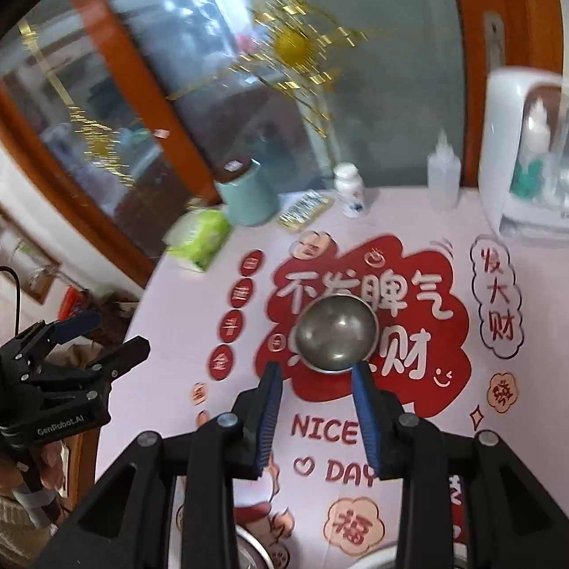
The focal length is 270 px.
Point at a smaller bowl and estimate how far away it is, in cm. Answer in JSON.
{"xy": [338, 327], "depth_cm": 37.0}
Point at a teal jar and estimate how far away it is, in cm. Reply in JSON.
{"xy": [244, 191], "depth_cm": 50.0}
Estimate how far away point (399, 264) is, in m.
0.43
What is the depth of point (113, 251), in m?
1.02
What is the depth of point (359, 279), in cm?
44.1
